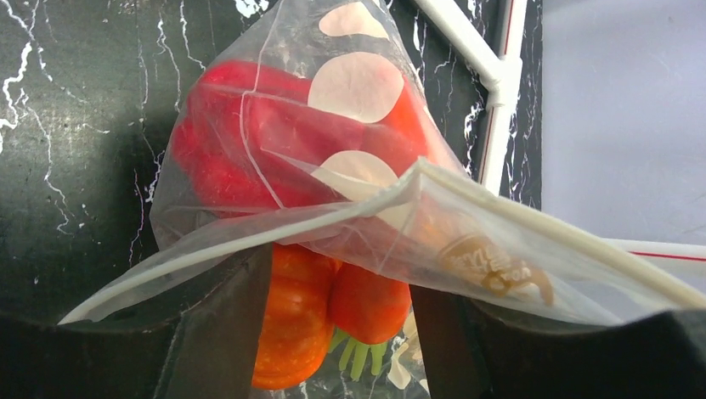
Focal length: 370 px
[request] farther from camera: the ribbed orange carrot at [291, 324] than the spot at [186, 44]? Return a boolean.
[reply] false
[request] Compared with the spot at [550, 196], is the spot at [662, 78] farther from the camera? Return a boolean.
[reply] false
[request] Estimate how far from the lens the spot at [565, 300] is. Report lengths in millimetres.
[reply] 79mm
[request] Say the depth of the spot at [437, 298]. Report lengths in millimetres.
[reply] 104mm
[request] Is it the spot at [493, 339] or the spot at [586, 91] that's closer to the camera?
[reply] the spot at [493, 339]
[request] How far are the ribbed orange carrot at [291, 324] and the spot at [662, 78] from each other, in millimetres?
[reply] 650mm
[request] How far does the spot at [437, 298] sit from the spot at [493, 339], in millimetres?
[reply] 38mm
